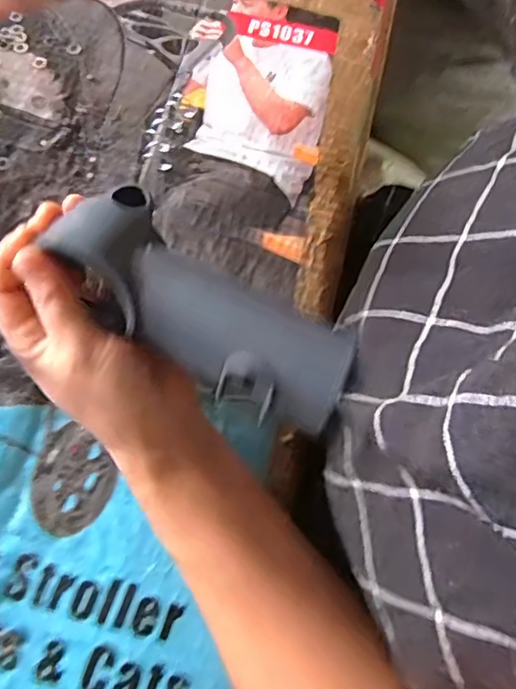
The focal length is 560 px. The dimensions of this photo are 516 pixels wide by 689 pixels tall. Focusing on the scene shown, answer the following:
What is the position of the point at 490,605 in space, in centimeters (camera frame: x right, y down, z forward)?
(6.6, 7.1, 19.8)

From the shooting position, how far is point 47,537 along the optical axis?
1.071 feet

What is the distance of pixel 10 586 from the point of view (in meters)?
0.32

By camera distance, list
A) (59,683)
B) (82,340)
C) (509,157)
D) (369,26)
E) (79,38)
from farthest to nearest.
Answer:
(369,26) > (79,38) > (59,683) > (82,340) > (509,157)

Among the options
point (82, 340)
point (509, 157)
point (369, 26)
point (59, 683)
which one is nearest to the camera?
point (509, 157)

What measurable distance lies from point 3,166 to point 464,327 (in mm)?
301

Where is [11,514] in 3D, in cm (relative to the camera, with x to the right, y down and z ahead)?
(-13.4, 8.5, 32.4)

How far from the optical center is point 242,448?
0.35 m

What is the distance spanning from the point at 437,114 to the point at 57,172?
733 mm

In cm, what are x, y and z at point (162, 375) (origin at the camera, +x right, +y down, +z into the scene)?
(-4.9, 1.1, 28.7)

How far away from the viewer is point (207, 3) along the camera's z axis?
389 millimetres

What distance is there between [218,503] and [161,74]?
291 millimetres

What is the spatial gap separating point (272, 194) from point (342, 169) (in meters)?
0.06

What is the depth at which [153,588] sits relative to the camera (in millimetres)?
327

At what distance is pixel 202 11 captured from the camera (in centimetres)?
38.9

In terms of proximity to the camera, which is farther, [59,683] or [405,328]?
[59,683]

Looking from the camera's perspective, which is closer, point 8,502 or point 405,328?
point 405,328

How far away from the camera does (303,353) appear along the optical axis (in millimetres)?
261

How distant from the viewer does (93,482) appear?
33.3cm

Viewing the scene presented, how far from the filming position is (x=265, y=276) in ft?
1.20

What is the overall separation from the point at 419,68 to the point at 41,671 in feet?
2.72

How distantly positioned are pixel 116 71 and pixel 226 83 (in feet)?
0.28
